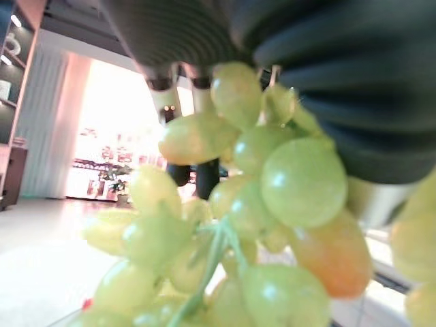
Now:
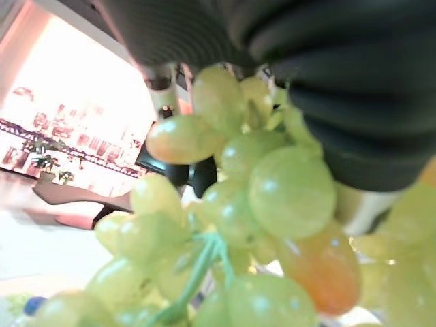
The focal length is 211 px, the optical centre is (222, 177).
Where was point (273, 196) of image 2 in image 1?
moved
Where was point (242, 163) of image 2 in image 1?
moved
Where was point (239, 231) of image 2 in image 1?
moved
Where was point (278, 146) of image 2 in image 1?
moved
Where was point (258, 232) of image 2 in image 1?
moved
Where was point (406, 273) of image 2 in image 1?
out of view
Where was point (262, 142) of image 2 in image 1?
moved
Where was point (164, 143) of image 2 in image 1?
moved
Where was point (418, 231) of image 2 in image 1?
out of view
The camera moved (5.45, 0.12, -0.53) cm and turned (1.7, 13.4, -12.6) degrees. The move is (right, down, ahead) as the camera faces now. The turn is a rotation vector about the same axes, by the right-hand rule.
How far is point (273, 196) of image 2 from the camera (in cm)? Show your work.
Same point in image 1: it moved, so can't triangulate
Depth: about 5.4 cm
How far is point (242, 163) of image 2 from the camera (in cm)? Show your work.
Same point in image 1: it moved, so can't triangulate
Depth: about 6.7 cm
